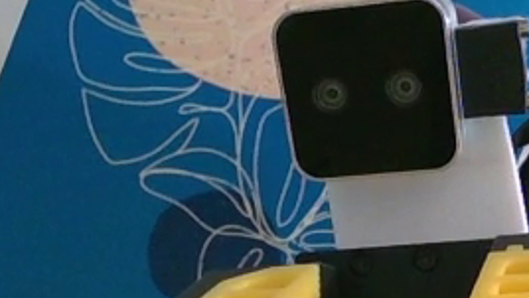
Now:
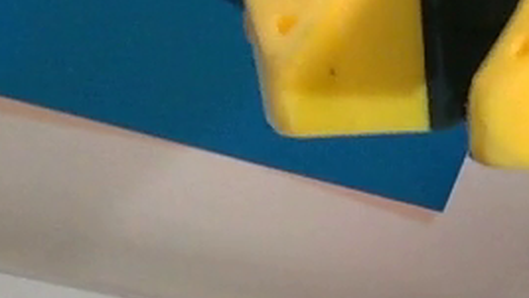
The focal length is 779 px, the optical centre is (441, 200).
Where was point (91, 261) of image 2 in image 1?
out of view
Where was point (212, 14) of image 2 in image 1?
out of view
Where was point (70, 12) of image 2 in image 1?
out of view
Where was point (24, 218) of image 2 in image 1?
out of view
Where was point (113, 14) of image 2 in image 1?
out of view
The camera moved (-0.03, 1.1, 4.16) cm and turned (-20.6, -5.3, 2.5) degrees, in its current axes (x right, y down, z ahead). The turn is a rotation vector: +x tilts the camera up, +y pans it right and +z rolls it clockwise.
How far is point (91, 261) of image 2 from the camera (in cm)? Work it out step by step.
In image 1: out of view, so can't triangulate
Estimated depth ≈ 72.6 cm
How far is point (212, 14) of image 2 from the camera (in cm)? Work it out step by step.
In image 1: out of view, so can't triangulate
Estimated depth ≈ 62.5 cm
